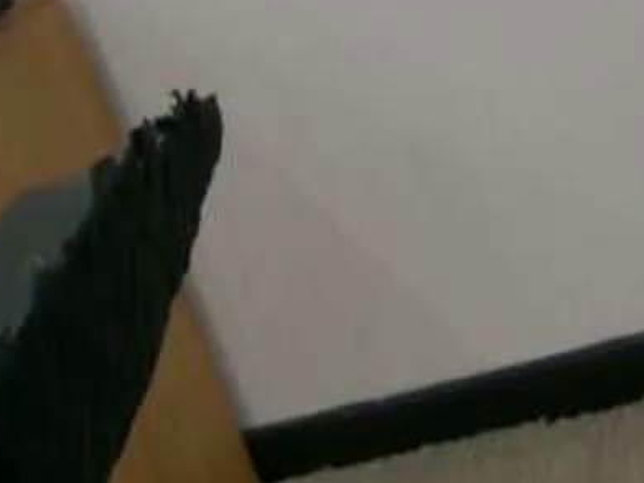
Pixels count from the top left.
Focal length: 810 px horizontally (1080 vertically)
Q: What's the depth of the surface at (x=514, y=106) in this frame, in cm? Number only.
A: 65
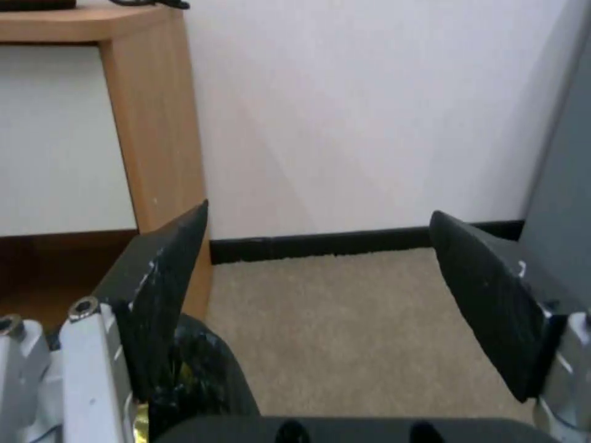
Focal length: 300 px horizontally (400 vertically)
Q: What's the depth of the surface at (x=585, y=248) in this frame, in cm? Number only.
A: 62
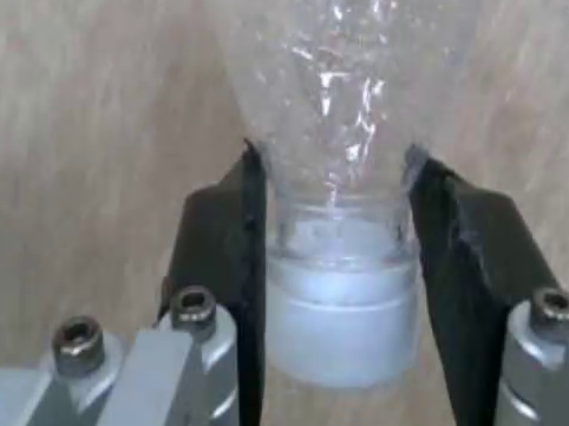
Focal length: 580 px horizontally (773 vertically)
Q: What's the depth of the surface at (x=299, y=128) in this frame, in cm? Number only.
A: 12
